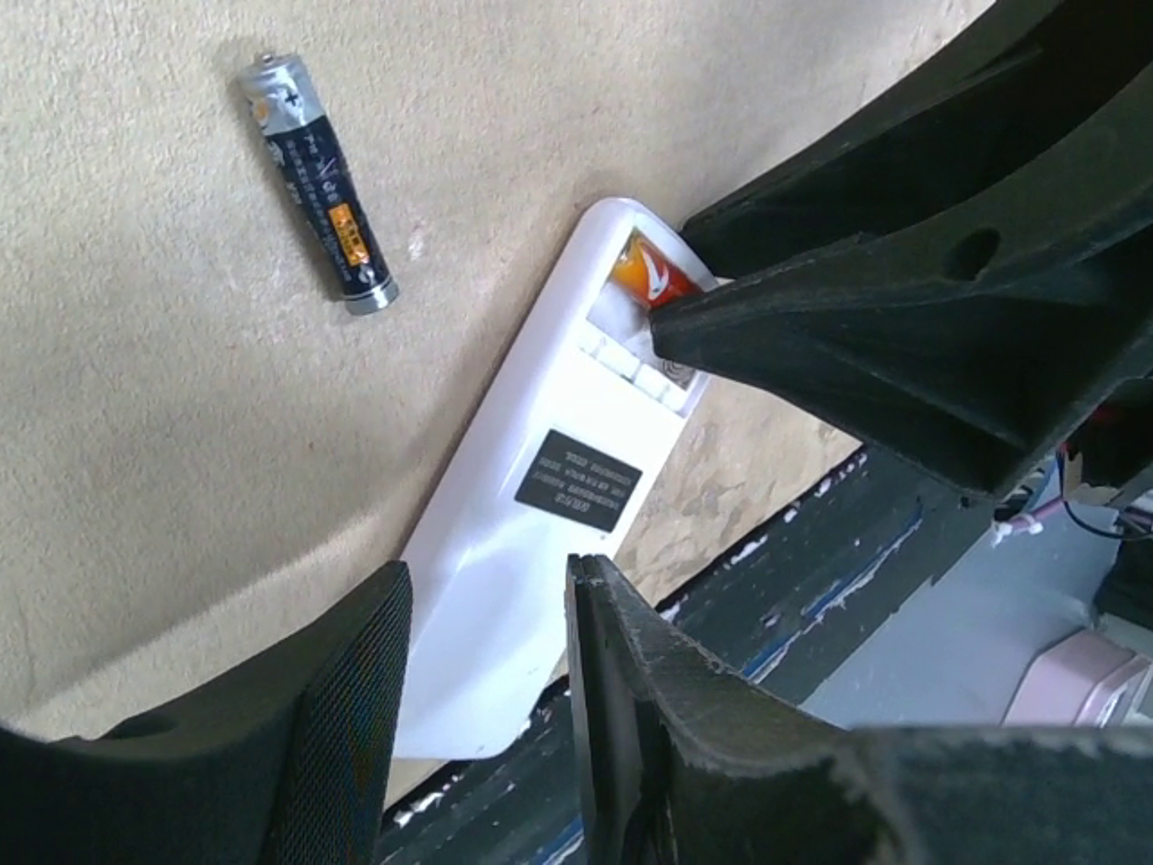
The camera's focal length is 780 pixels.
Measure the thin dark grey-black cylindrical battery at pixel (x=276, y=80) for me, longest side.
1.7 inches
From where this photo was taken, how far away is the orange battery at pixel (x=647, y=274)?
6.7 inches
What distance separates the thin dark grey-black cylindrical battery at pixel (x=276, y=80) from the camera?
4.4 inches
